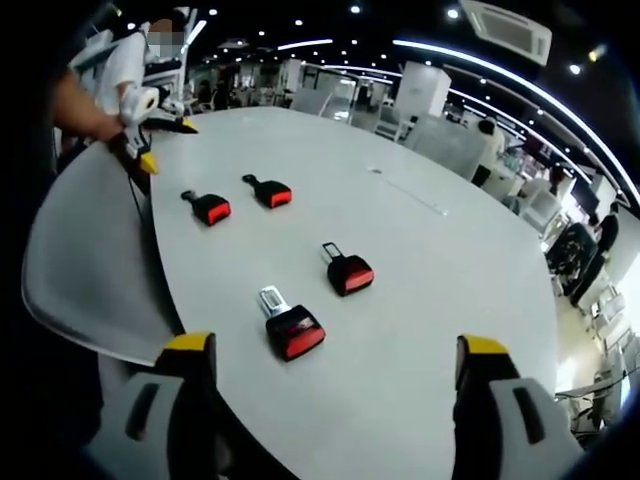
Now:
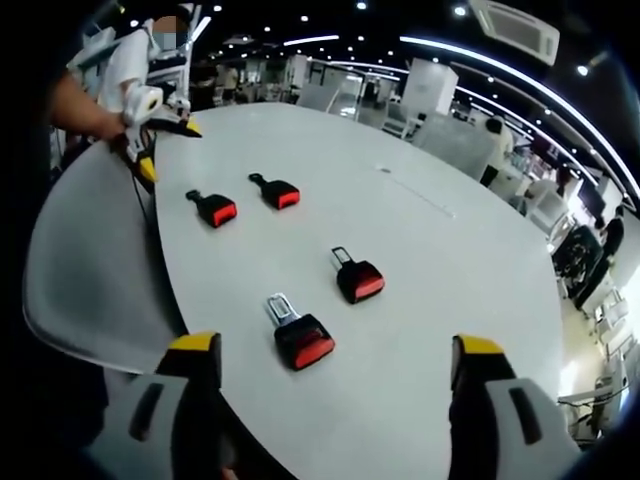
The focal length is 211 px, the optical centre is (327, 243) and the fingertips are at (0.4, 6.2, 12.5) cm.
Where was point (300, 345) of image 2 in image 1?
[291, 335]
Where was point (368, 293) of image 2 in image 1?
[358, 285]
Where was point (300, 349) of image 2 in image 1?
[291, 339]
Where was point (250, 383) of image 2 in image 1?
[244, 375]
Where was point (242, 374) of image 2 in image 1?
[235, 366]
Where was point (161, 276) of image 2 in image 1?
[157, 273]
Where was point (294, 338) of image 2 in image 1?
[285, 328]
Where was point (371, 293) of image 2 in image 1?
[361, 285]
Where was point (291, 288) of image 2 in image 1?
[283, 282]
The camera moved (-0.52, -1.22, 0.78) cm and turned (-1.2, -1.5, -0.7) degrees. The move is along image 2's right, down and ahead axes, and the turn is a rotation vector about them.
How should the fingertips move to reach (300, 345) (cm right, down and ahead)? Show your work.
Same point in image 1: (291, 335)
Lens distortion: too large to triangulate
Estimated depth: about 18.4 cm
Right of the camera: about -2.6 cm
Down from the camera: about 9.7 cm
From the fingertips = (right, down, depth) - fingertips = (-2.6, 9.7, 18.4) - (0.4, 6.2, 12.5) = (-3.0, 3.5, 5.9) cm
Between the fingers? no
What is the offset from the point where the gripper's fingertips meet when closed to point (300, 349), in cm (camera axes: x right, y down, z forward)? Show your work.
Same point in image 1: (291, 339)
Lens distortion: too large to triangulate
Estimated depth: about 18.0 cm
Right of the camera: about -2.5 cm
Down from the camera: about 10.0 cm
From the fingertips = (right, down, depth) - fingertips = (-2.5, 10.0, 18.0) - (0.4, 6.2, 12.5) = (-2.9, 3.8, 5.5) cm
Between the fingers? no
